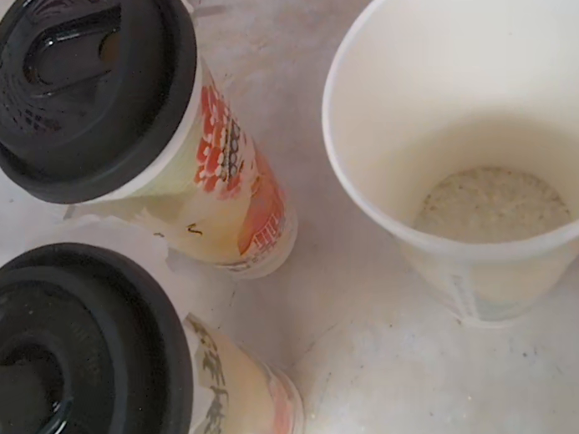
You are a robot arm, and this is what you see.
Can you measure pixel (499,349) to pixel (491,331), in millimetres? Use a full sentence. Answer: The Euclidean distance from pixel (499,349) to pixel (491,331) measures 9 mm.
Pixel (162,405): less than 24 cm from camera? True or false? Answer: true
